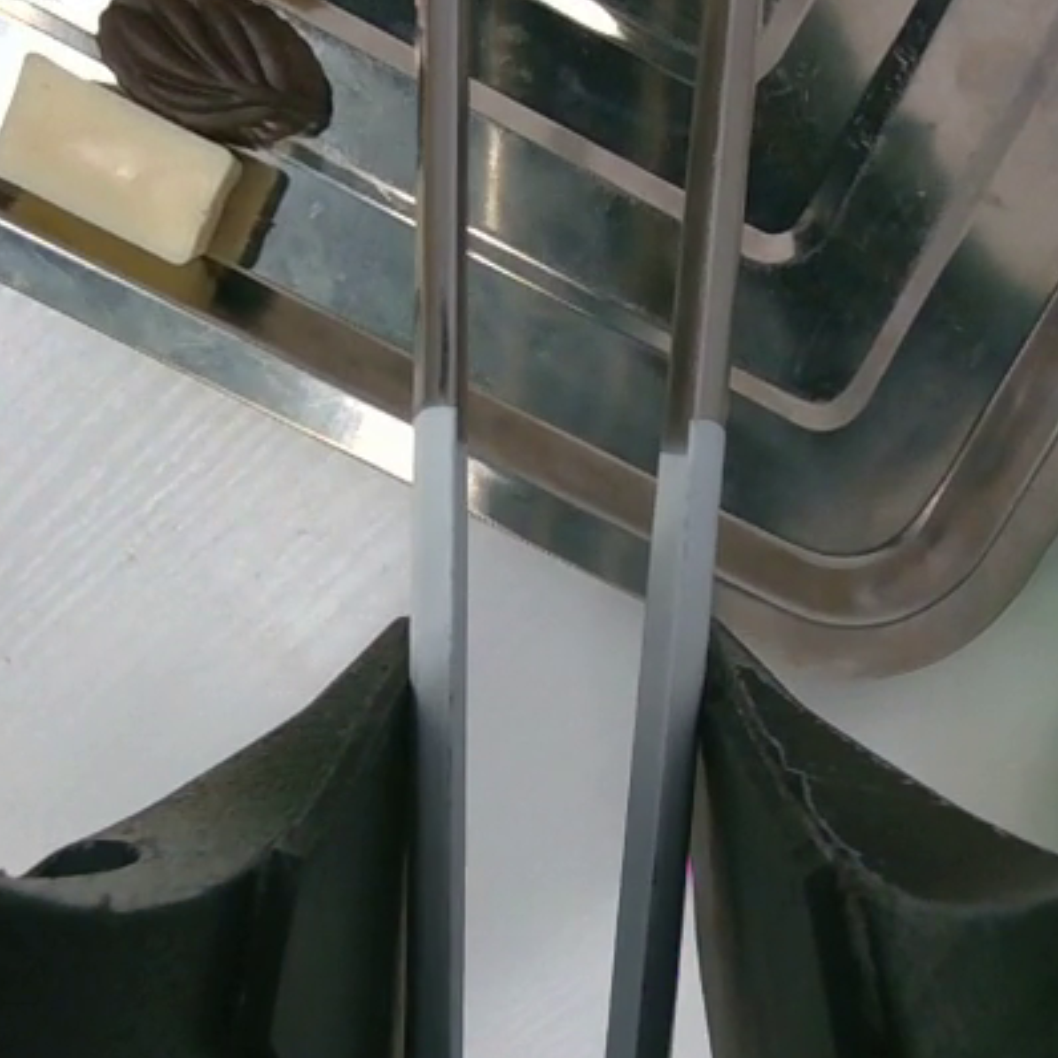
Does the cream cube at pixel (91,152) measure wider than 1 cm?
Yes.
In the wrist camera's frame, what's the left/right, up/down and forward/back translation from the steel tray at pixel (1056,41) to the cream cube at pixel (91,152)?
Left: 16.3 cm / down: 2.3 cm / back: 1.2 cm.
